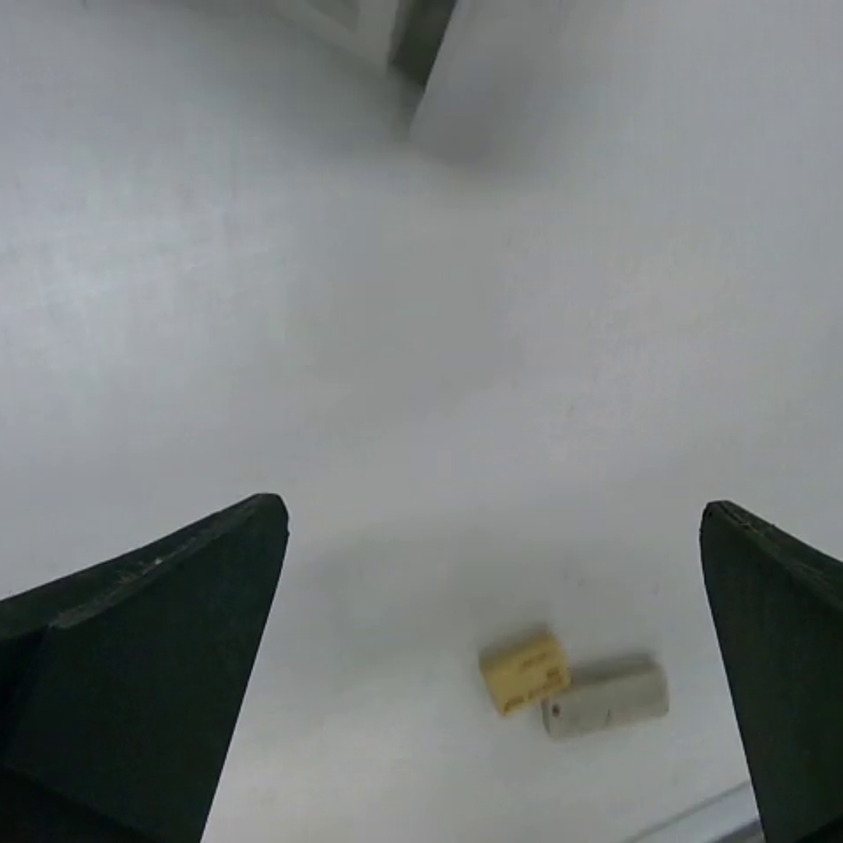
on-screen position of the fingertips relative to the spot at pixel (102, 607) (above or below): Above
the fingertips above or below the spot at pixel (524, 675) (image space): Above
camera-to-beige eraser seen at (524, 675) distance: 28.4cm
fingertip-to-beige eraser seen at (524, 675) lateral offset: Right 0.9cm
